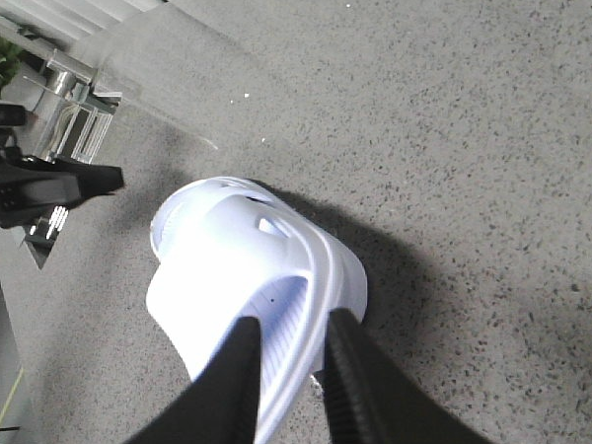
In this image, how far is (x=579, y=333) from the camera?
0.199 metres

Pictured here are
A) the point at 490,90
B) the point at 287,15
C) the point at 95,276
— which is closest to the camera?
the point at 490,90

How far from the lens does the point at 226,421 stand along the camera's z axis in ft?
0.234

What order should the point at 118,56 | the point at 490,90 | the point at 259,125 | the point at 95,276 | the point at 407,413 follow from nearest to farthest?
the point at 407,413, the point at 490,90, the point at 259,125, the point at 95,276, the point at 118,56

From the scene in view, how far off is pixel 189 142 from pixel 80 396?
0.304 m

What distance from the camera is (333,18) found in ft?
1.394

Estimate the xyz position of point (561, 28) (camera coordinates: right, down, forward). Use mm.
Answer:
(139, -101, 254)

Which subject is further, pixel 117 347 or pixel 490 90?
pixel 117 347

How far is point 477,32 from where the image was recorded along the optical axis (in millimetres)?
297

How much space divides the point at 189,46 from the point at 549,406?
0.632 metres

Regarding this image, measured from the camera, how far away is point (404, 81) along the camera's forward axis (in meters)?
0.329

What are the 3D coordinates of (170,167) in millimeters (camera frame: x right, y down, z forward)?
(-151, -66, 578)

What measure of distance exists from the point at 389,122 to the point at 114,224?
0.448 meters

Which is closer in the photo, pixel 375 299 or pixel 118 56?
pixel 375 299

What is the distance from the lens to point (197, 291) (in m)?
0.243

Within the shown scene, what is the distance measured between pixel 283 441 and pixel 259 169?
0.736 ft

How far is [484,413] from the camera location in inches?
8.47

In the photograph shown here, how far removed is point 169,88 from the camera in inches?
26.85

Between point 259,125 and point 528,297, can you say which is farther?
point 259,125

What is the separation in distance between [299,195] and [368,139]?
0.228ft

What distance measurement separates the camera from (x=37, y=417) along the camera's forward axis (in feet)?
1.957

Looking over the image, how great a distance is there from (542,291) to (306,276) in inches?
4.10

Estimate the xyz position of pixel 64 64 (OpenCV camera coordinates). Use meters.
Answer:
(-0.481, -0.327, 1.007)
